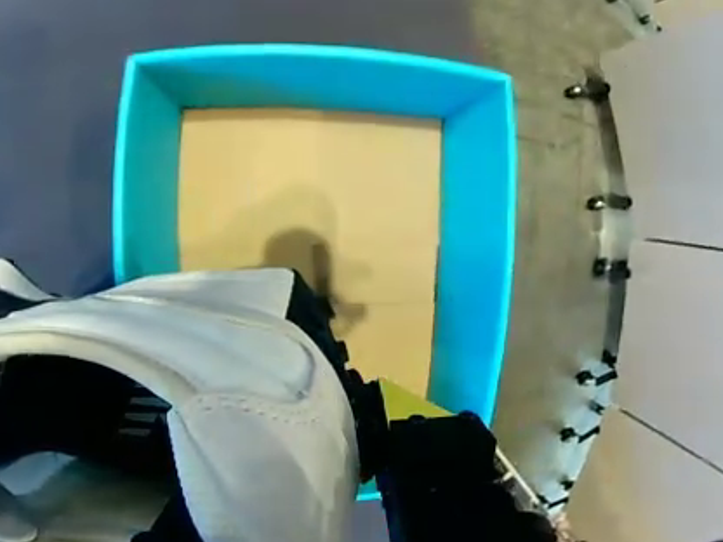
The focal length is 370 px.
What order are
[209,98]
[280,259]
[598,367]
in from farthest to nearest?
[598,367] > [280,259] > [209,98]

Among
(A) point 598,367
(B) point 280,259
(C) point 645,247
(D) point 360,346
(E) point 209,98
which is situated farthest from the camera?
(A) point 598,367

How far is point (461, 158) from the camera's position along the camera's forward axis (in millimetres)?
342

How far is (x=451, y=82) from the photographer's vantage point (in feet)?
0.87

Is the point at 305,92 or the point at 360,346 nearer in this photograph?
the point at 305,92

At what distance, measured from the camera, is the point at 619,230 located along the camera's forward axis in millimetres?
1410

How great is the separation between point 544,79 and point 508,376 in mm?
1254

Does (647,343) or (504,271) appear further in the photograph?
(647,343)

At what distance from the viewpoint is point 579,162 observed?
52.12 inches

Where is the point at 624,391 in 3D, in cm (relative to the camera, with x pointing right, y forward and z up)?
(125.6, 134.8, -59.6)

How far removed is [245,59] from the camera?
22.3 cm

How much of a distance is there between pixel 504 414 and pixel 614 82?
5.034 feet

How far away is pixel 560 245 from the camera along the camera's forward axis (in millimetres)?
1365

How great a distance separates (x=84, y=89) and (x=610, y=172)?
72.78 inches

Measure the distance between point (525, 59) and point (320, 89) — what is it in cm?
134.1

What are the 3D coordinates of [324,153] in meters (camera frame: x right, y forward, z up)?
(-0.038, 0.365, 0.122)

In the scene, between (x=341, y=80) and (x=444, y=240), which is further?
(x=444, y=240)

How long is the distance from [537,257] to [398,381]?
115.2 cm

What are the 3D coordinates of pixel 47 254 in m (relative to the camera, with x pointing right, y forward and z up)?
(-0.377, 0.322, 0.012)

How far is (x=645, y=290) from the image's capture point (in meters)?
1.24

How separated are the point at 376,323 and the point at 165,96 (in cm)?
32.3

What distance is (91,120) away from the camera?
1.012 feet

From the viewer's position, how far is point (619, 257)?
4.712ft
